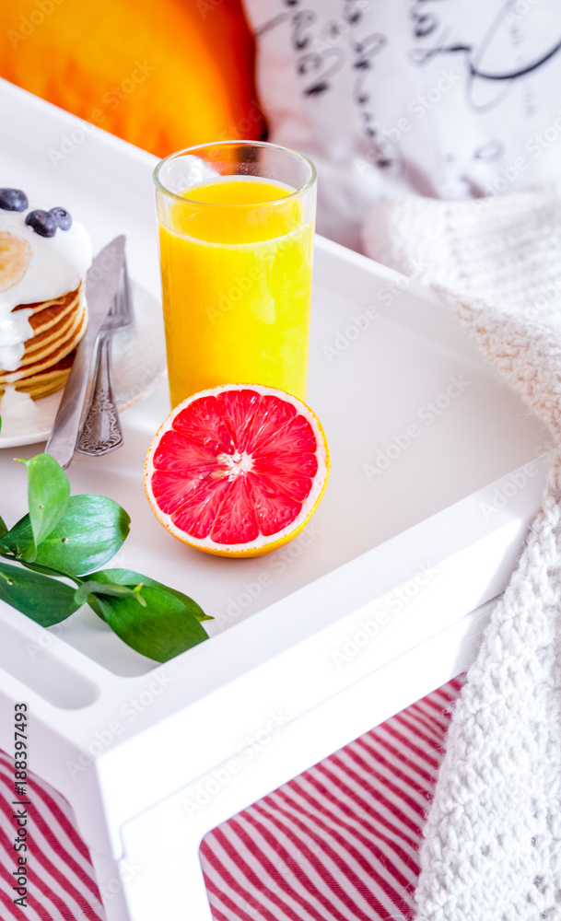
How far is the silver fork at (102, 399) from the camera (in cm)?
101.7
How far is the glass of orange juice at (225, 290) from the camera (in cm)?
99.1
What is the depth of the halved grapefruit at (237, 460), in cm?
94.4
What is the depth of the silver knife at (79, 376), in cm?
103.5
